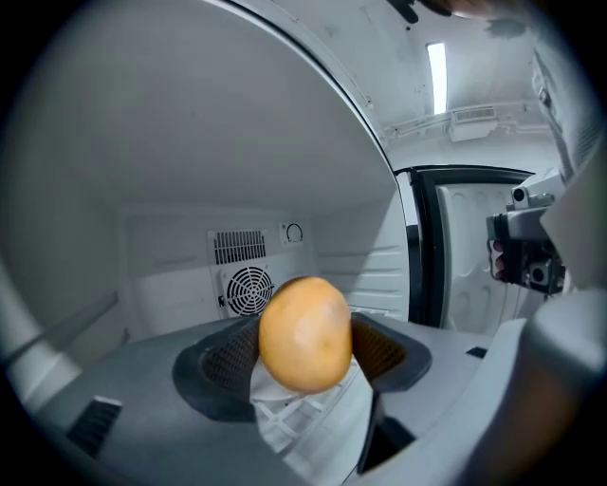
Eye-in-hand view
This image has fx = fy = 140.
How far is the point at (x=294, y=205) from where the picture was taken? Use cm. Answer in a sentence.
The point at (x=294, y=205) is at a depth of 25.6 cm.
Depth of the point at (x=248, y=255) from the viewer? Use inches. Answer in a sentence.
Looking through the camera, the point at (x=248, y=255) is about 8.9 in away.
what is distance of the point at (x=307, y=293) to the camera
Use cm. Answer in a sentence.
The point at (x=307, y=293) lies at roughly 9.0 cm from the camera.
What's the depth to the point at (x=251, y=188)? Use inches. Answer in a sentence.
Looking through the camera, the point at (x=251, y=188) is about 6.3 in away.
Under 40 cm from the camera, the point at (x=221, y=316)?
yes
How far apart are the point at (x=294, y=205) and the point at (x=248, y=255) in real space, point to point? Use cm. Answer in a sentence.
The vector from the point at (x=294, y=205) to the point at (x=248, y=255) has a length of 12.0 cm.
